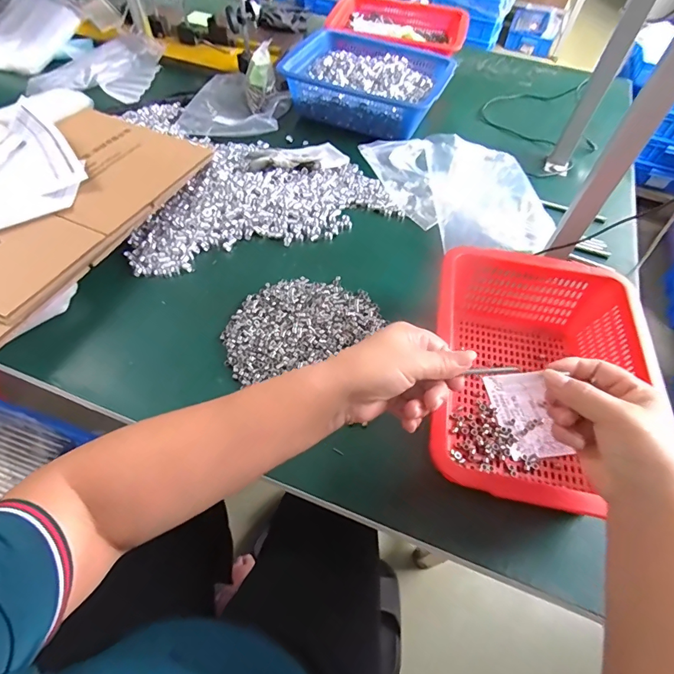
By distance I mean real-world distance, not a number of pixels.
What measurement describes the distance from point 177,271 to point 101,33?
0.836m

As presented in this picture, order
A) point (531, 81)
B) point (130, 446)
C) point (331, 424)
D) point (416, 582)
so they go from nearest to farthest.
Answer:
1. point (130, 446)
2. point (331, 424)
3. point (531, 81)
4. point (416, 582)

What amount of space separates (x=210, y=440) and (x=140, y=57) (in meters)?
0.919

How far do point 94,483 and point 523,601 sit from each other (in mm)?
1125

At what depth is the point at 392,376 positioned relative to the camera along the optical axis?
12.66 inches

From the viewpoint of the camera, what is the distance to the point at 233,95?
2.927ft

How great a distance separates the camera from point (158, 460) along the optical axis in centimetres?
30.0

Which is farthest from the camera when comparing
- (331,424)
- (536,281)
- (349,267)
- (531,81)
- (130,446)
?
(531,81)

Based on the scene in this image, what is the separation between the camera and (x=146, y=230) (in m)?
0.663

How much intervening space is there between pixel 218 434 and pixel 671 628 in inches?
12.86

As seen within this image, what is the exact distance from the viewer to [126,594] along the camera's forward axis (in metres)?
0.557

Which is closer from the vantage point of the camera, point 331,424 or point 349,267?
point 331,424

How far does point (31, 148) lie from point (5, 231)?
18.7 cm

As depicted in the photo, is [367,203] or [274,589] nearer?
[274,589]

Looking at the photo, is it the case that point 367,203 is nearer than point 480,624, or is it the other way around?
point 367,203

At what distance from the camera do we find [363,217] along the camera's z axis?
0.718m

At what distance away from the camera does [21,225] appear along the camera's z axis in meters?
0.578

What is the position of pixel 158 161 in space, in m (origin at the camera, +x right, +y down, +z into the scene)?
(-0.295, -0.290, 0.698)

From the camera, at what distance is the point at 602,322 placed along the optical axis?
534mm

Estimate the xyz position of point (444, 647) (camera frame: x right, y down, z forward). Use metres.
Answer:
(0.277, 0.800, 1.089)

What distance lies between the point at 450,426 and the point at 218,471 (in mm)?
283

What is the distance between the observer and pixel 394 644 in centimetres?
94.7

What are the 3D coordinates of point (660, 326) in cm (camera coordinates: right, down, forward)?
(136.6, -4.3, 180.0)
